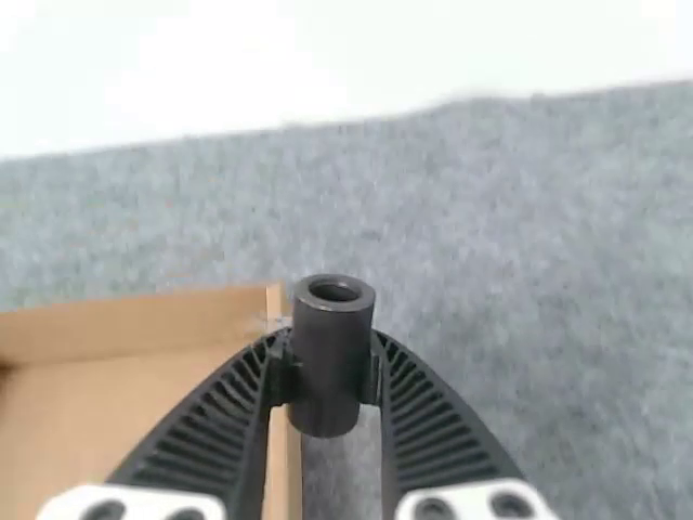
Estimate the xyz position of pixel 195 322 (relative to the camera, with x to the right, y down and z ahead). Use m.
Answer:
(-0.087, 0.033, 0.264)

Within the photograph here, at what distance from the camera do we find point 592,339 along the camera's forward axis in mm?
291

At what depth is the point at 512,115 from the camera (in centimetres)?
42.2

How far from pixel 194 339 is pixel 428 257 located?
0.534 feet

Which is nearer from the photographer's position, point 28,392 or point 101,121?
point 28,392

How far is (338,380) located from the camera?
0.382ft

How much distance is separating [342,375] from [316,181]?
28.9 centimetres

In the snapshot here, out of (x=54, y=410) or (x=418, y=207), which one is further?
(x=418, y=207)

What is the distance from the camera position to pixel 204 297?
259 millimetres

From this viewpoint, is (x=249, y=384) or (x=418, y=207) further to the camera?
(x=418, y=207)

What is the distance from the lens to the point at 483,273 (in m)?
0.327

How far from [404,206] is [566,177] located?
0.129 m

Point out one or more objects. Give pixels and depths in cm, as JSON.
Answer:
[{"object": "black sleeve", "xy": [329, 348], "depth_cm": 11.2}, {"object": "cardboard box", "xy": [130, 374], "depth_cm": 26.3}]

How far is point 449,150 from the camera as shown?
15.95 inches

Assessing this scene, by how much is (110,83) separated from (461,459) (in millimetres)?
394

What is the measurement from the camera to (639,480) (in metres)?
0.241

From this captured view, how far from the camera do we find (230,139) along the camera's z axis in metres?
0.421

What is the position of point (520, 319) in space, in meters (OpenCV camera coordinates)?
(0.102, 0.036, 0.303)
